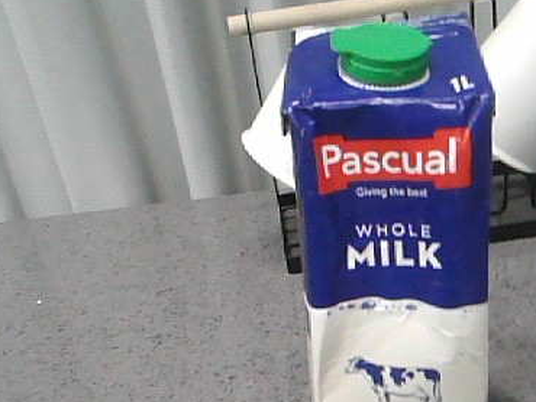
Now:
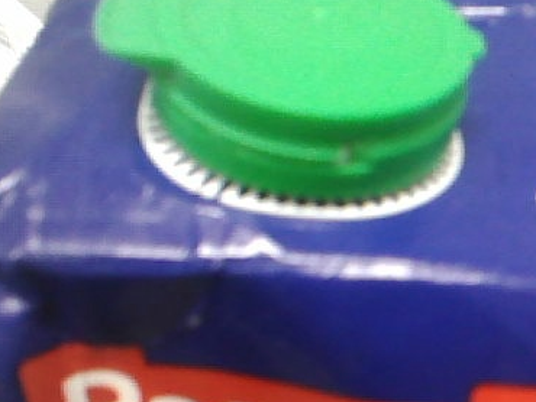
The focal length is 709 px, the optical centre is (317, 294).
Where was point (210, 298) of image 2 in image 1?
moved
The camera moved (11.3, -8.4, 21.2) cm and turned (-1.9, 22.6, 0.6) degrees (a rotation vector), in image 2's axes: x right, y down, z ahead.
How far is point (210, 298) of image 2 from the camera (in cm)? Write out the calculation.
Same point in image 1: it moved, so can't triangulate
Depth by eye ≈ 5.5 cm
